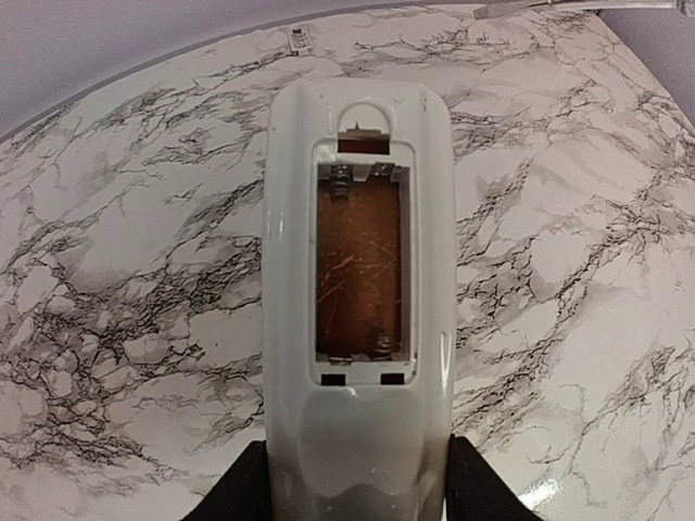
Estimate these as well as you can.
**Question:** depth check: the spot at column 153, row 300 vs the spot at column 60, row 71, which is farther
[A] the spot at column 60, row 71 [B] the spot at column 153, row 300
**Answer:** [A] the spot at column 60, row 71

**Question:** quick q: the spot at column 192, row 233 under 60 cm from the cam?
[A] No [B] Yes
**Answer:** [B] Yes

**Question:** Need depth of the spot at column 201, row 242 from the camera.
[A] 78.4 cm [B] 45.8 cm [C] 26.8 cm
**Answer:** [C] 26.8 cm

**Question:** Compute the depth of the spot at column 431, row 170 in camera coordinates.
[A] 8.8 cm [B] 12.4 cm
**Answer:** [A] 8.8 cm

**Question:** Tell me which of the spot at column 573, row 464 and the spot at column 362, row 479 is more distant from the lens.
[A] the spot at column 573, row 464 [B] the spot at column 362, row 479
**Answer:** [A] the spot at column 573, row 464

